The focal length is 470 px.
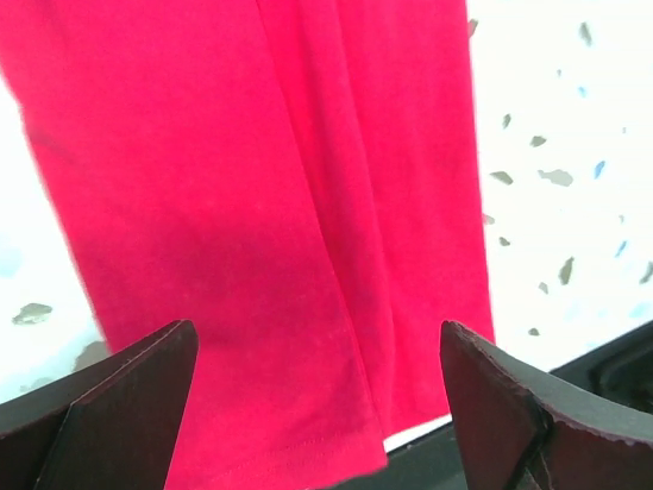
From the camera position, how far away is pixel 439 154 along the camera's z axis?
0.238 meters

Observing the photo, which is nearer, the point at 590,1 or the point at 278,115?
the point at 278,115

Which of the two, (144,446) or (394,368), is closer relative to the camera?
(144,446)

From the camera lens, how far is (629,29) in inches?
10.62

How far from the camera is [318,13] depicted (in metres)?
0.207

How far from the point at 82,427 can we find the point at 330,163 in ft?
0.510

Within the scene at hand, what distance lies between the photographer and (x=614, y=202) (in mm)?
288

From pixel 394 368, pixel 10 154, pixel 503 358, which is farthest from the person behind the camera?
pixel 394 368

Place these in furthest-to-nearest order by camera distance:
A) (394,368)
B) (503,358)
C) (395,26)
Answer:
(394,368)
(395,26)
(503,358)

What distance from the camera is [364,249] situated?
0.723 ft

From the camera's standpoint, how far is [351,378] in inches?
8.95

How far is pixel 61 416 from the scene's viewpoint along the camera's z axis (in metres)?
0.078

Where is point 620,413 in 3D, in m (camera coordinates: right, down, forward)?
(0.050, 0.028, 0.075)

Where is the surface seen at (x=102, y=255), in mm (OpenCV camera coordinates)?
(-93, 4, 196)

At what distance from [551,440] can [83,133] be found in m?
0.193

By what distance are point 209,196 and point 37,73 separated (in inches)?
3.10

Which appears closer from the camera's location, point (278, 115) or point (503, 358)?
point (503, 358)

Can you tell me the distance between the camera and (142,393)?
0.107 meters

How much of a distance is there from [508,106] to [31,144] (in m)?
0.230

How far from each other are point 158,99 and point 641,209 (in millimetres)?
298

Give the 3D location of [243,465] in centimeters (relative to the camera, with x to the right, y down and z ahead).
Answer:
(-4.1, 10.8, 22.5)

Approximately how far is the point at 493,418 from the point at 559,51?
0.777 feet

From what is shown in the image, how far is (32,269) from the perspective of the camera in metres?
0.195
